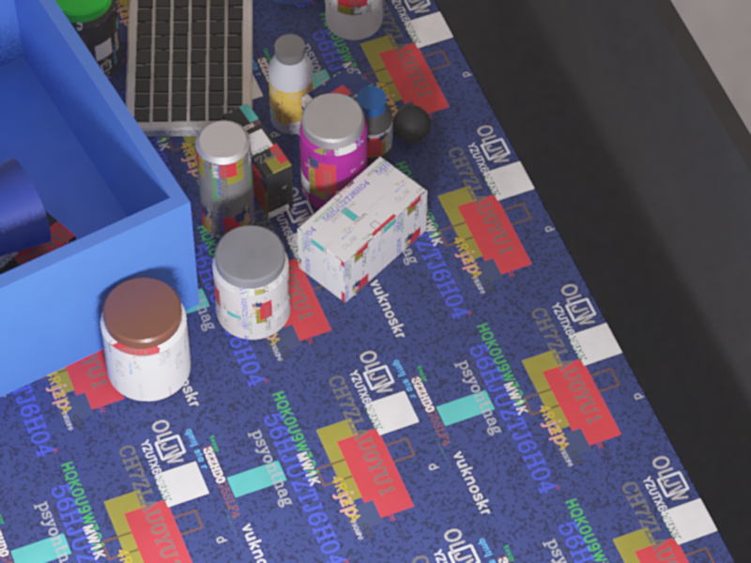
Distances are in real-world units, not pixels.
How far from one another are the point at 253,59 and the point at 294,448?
47.9 cm

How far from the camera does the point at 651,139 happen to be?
9.474ft

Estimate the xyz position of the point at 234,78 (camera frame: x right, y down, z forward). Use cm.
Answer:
(-14.6, -21.0, 293.8)

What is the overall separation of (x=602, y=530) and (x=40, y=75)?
76.7 centimetres

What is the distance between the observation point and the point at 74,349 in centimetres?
274.3

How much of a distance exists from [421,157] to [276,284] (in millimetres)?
270

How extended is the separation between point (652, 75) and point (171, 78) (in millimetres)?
502

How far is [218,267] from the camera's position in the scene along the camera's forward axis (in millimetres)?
2705

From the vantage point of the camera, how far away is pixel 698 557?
263.7 centimetres

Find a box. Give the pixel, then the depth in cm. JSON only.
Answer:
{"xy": [266, 164], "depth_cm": 280.6}

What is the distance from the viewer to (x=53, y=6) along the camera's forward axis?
9.168 feet

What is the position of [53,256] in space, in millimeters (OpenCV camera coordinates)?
(-298, -23, 2623)

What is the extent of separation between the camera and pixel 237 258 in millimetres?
2706

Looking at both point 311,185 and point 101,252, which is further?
point 311,185

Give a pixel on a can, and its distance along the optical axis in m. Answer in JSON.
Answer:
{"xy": [224, 177], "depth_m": 2.752}

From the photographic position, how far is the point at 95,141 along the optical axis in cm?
284.0

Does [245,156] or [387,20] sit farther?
[387,20]

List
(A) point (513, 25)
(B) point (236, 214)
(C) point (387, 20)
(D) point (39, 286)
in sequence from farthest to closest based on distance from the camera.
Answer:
(A) point (513, 25)
(C) point (387, 20)
(B) point (236, 214)
(D) point (39, 286)

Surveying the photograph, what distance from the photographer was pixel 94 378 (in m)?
2.749
